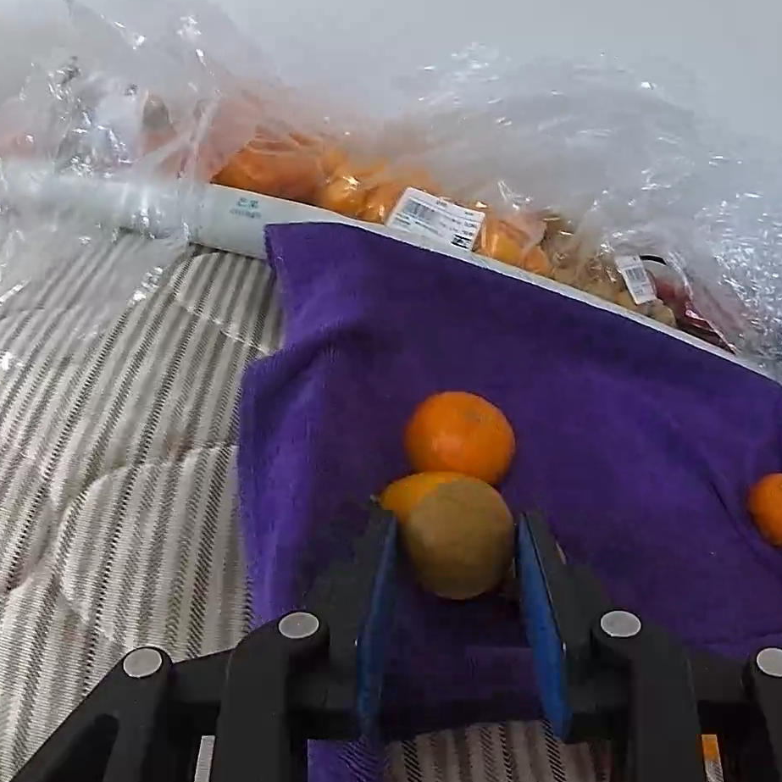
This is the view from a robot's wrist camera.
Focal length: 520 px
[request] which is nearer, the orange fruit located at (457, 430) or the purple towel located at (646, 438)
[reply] Pretty sure it's the orange fruit.
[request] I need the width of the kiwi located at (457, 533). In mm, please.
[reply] About 26 millimetres, judging by the image.
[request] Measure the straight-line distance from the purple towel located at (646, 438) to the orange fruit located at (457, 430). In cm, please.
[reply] Best guess: 13.8 centimetres.
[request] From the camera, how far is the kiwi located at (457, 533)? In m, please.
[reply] It's 0.115 metres away.
